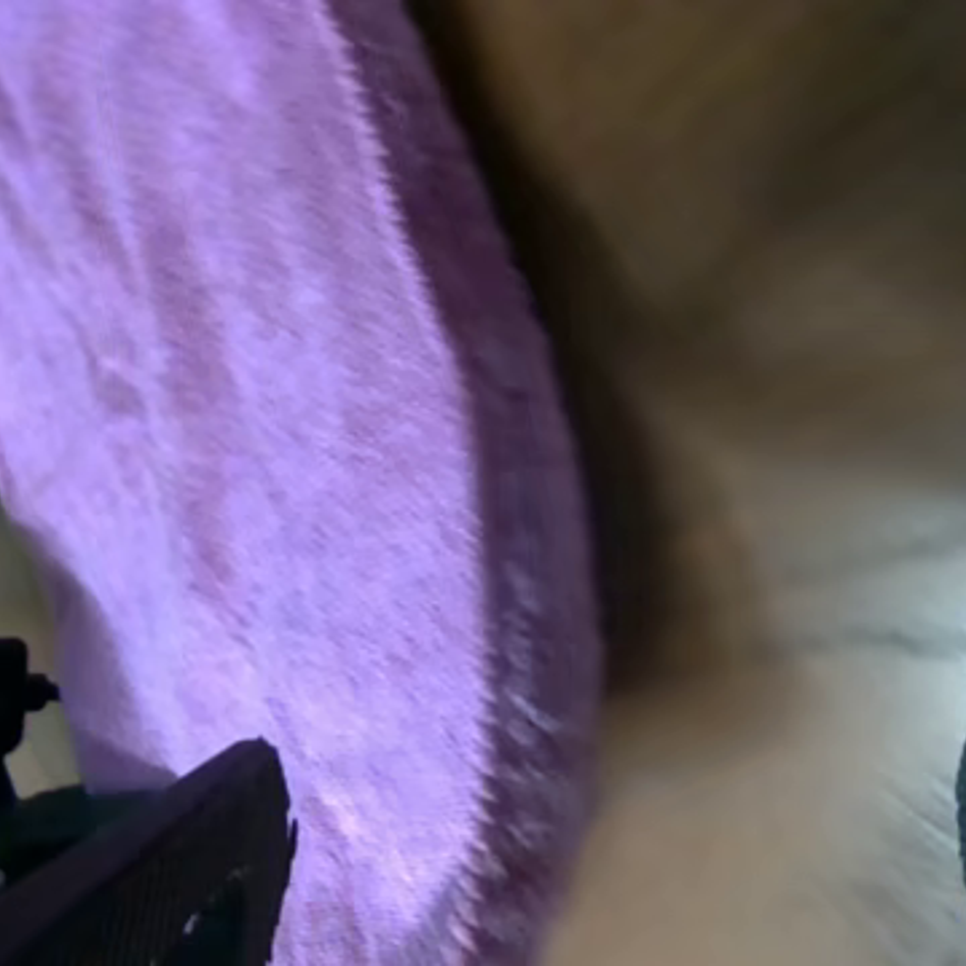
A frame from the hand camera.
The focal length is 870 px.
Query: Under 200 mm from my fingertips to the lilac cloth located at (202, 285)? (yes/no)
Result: yes
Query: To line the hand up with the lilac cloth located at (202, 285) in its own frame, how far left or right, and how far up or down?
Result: left 83 mm, up 33 mm
